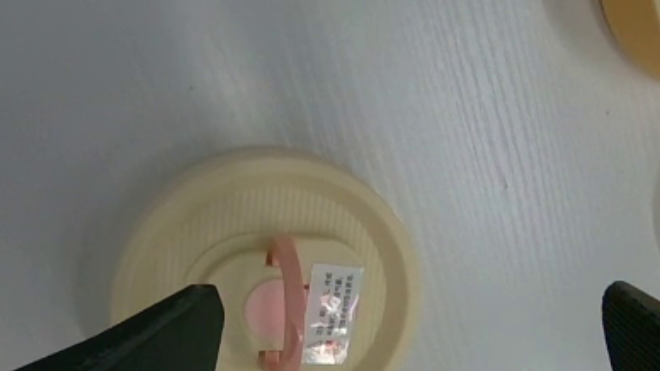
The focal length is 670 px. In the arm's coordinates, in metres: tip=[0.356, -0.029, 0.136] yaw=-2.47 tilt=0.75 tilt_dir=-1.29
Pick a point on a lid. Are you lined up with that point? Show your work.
Lid: at (250, 223)
Where the gripper would land if lowered vertically: (314, 218)
Gap right in the picture ≈ -0.023 m
Gap up in the picture ≈ -0.001 m
Picture right, in the arm's axes = (cos(yaw), sin(yaw)) = (cos(-2.47), sin(-2.47)) = (-0.783, -0.622)
Picture up, in the arm's axes = (-sin(yaw), cos(yaw)) = (0.622, -0.783)
Move = gap right × picture right + gap up × picture up = -0.023 × (-0.783, -0.622) + (-0.001) × (0.622, -0.783) = (0.017, 0.015) m
Goal = tip + move = (0.356, -0.029) + (0.017, 0.015) = (0.373, -0.014) m
Length of the move = √(0.017² + 0.015²) = 0.023 m
Lined up (within 0.02 m)? 0.023 ≥ 0.02, so no
